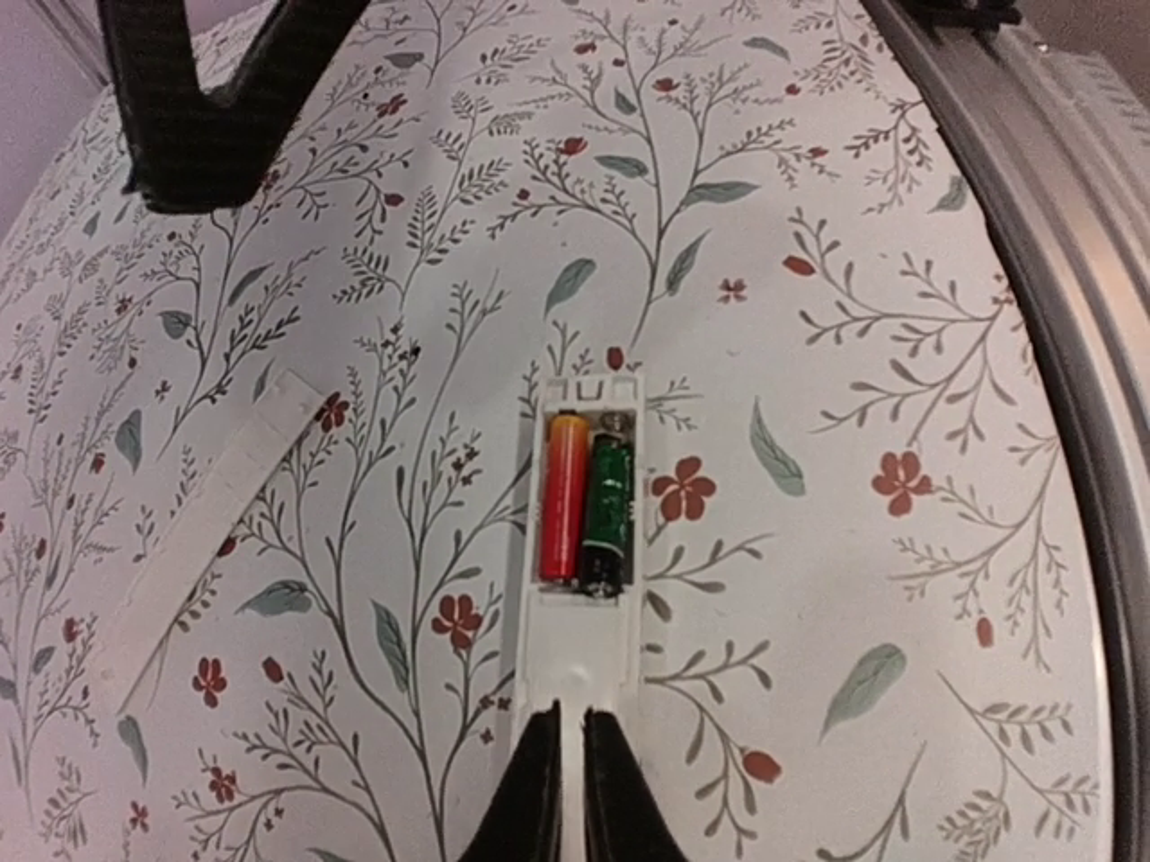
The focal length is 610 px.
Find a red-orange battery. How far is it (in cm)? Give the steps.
Location: (568, 435)
Endpoints: (557, 580), (571, 413)
Size in the image = √((571 - 557)² + (580 - 413)²) = 168 px
Real size ≈ 4.3 cm
Depth = focal length × real size / size in the image = 610 × 4.3 / 168 = 15.6 cm
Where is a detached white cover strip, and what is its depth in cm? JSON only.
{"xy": [284, 408], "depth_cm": 20.6}
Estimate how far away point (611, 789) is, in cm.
6.9
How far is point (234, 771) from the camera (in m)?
0.156
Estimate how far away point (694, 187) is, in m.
0.214
